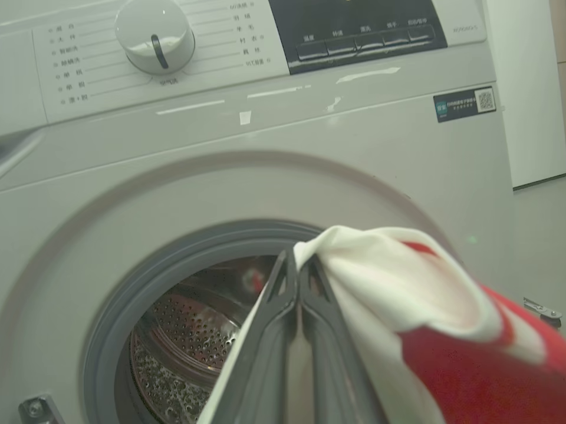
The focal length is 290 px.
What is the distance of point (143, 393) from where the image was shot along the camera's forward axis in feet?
1.047

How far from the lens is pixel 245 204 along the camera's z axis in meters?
0.252

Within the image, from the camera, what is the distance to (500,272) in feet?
0.953

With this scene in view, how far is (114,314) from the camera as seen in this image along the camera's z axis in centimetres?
24.5

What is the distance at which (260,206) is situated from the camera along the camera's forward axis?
254 mm

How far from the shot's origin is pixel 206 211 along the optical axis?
249 millimetres

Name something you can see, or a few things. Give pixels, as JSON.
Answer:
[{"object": "washing machine", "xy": [387, 148]}, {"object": "garment", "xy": [446, 330]}]

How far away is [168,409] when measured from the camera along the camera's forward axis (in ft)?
1.058

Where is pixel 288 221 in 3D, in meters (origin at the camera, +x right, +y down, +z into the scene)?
(0.005, 0.009, 0.259)

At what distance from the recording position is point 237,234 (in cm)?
25.1
